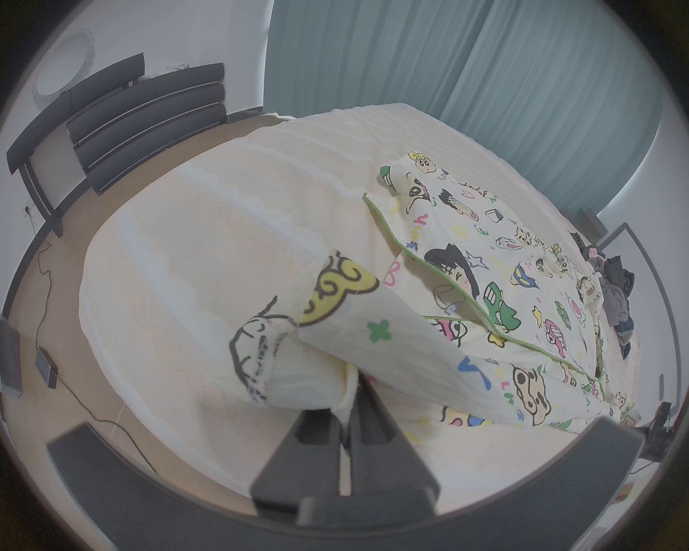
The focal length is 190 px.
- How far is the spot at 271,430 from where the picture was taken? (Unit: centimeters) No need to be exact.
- Approx. 6 cm.
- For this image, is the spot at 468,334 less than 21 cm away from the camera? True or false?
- True.
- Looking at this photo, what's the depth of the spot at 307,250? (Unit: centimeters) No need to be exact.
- Approx. 11 cm.
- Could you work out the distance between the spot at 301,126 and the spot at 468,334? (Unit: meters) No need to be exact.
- Approx. 0.36 m.
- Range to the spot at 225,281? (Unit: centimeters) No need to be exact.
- Approx. 9 cm.
